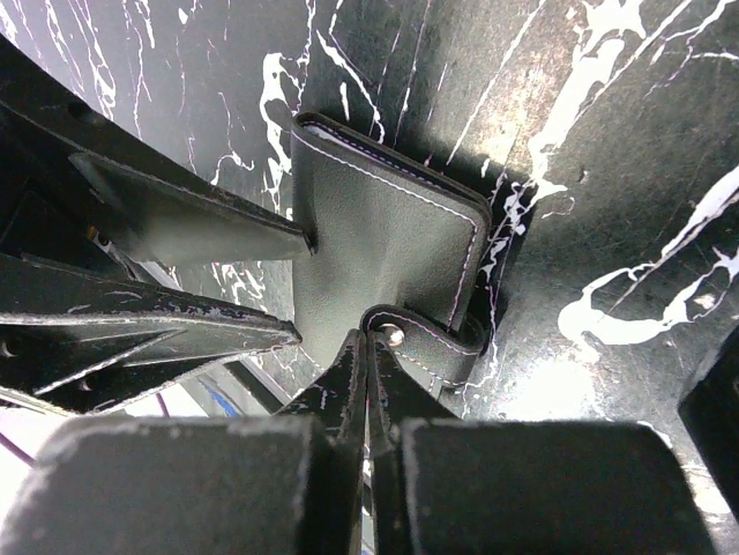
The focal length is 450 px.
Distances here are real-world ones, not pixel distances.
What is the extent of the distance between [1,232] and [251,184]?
9.4 centimetres

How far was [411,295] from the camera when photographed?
142 millimetres

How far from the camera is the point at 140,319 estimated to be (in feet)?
0.40

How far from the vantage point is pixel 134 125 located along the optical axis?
0.26 meters

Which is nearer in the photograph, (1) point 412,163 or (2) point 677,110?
(2) point 677,110

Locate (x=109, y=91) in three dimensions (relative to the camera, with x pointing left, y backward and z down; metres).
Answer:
(0.153, -0.259, -0.110)

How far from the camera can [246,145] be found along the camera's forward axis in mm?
190

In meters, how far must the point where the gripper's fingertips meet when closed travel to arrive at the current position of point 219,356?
0.05

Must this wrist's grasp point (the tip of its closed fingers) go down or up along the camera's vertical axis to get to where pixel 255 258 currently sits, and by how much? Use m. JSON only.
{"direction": "up", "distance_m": 0.029}

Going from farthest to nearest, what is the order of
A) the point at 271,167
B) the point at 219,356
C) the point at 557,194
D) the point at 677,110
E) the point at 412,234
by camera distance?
1. the point at 271,167
2. the point at 219,356
3. the point at 412,234
4. the point at 557,194
5. the point at 677,110

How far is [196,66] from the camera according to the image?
0.616 feet

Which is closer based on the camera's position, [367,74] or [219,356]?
[367,74]

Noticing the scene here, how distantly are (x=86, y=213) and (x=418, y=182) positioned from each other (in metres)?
0.12

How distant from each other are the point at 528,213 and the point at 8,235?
0.15m

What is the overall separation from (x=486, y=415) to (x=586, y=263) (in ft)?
0.25

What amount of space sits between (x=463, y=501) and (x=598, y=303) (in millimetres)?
101

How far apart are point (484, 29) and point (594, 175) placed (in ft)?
0.14

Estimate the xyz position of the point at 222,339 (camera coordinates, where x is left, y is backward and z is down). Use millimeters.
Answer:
(48, -142, 18)

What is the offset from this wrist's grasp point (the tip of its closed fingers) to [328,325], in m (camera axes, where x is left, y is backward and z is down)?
(0.017, -0.035, -0.002)

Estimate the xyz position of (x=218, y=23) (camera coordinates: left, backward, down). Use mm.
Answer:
(57, -166, -96)

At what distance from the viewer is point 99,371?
0.511 ft

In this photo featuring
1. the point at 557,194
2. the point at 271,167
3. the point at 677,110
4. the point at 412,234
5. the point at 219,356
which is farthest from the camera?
the point at 271,167

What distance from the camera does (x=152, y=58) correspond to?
209mm

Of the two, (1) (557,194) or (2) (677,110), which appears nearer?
(2) (677,110)

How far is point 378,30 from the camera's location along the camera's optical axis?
0.12 metres

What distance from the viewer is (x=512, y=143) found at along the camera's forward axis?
0.369 feet

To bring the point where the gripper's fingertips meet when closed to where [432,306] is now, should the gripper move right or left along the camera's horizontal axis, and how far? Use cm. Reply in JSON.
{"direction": "right", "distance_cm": 1.9}
